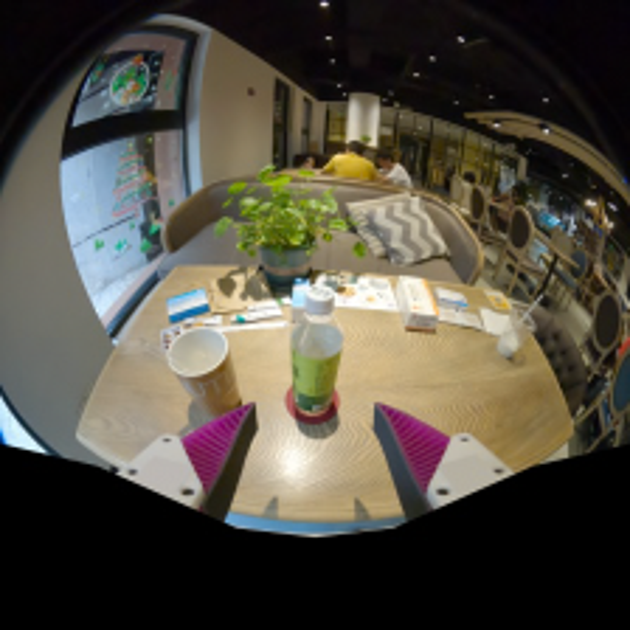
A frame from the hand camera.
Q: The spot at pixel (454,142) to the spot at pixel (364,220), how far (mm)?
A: 5675 millimetres
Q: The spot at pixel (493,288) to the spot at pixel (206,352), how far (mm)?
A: 2805 millimetres
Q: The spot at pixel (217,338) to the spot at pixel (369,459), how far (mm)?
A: 285 millimetres
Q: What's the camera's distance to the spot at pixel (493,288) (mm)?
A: 2164 millimetres
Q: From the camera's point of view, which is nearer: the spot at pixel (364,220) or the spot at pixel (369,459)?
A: The spot at pixel (369,459)
